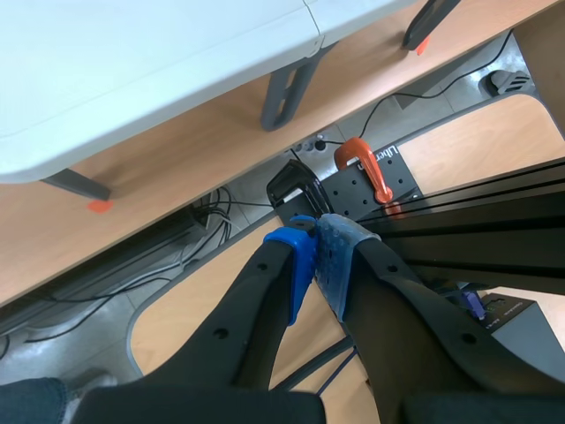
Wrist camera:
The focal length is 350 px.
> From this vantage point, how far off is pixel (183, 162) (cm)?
Around 45.1 centimeters.
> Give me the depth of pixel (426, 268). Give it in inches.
It's roughly 11.5 inches from the lens.
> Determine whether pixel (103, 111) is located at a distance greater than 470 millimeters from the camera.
no
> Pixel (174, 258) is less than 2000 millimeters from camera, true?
yes
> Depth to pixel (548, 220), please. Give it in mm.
Maybe 178 millimeters.
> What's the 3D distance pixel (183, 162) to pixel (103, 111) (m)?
Roughly 0.227 meters in a straight line.
